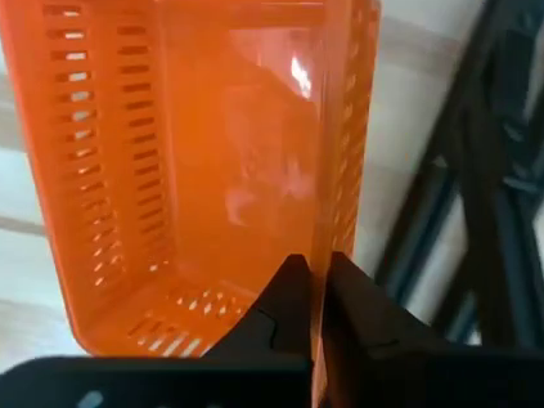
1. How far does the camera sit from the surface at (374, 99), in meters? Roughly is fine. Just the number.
0.22
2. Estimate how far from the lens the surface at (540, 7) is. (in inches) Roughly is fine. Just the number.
8
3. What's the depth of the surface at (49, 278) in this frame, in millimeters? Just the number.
223
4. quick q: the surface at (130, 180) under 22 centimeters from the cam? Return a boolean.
True
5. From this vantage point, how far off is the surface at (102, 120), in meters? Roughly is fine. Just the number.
0.15
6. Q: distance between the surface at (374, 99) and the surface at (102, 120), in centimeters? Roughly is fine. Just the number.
14
